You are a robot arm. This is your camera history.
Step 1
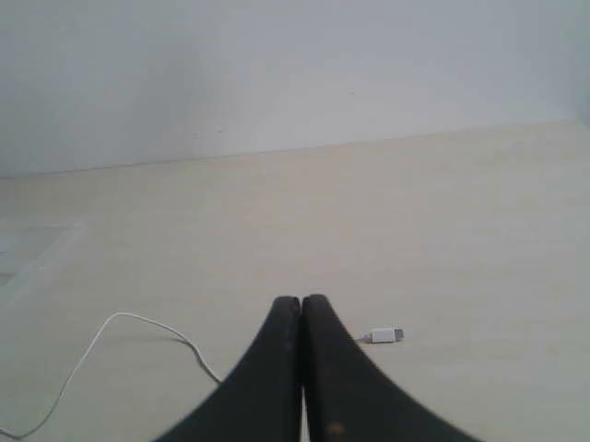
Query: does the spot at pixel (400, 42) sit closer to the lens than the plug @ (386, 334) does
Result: Nope.
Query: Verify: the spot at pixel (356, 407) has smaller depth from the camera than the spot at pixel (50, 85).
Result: Yep.
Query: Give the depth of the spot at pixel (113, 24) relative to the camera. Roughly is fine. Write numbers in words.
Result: Sixty-three centimetres.
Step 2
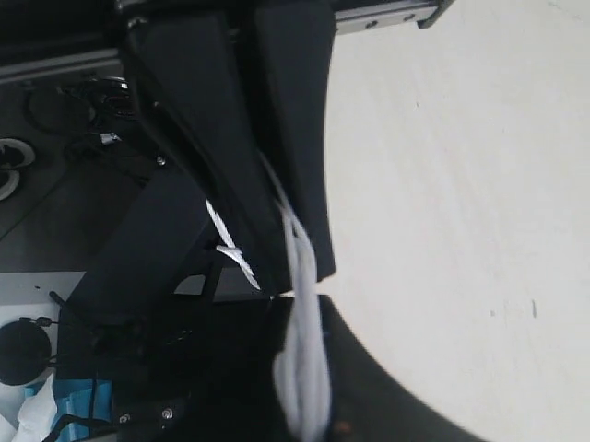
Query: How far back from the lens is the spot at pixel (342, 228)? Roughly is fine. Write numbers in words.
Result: Forty-four centimetres.
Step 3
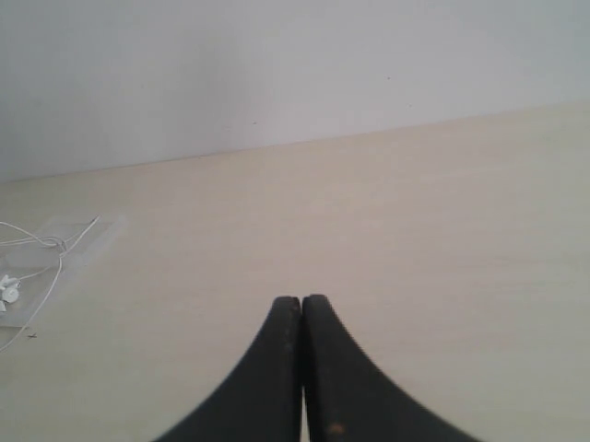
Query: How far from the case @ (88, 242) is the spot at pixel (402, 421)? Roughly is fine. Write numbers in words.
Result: Fifty-six centimetres.
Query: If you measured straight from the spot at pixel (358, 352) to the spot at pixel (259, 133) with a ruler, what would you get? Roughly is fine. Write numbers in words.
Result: Sixty-six centimetres.
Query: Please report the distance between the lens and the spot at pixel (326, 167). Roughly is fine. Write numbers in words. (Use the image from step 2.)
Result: Forty-seven centimetres.
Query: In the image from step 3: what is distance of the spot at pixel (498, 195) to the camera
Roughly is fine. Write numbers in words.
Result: Fifty centimetres.
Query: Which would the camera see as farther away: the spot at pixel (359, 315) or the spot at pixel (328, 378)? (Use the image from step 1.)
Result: The spot at pixel (359, 315).
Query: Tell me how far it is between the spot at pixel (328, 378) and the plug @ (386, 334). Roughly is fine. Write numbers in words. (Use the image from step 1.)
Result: Thirty centimetres.
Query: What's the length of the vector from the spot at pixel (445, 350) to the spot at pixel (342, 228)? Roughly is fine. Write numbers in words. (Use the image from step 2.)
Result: Fourteen centimetres.
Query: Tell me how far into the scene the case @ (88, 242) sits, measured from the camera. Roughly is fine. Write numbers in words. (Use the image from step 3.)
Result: Fifty-six centimetres.
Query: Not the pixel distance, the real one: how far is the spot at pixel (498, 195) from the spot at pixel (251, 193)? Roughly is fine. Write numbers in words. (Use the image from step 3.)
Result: Thirty centimetres.
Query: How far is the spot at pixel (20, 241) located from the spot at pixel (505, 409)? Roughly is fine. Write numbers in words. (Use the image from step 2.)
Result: One hundred sixty-two centimetres.
